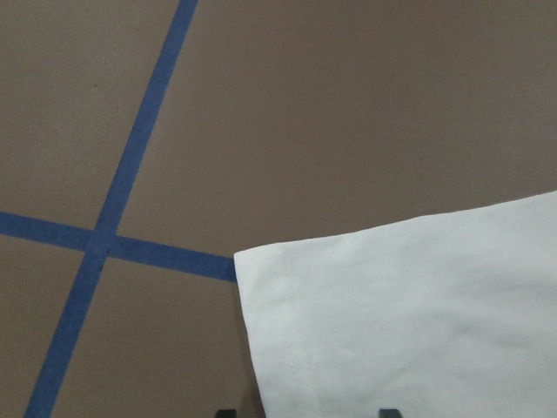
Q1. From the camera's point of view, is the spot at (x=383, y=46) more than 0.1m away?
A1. yes

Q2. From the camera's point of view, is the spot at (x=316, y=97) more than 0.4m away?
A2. no

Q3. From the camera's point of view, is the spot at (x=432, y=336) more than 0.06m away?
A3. yes

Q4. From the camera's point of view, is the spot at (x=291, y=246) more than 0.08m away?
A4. yes

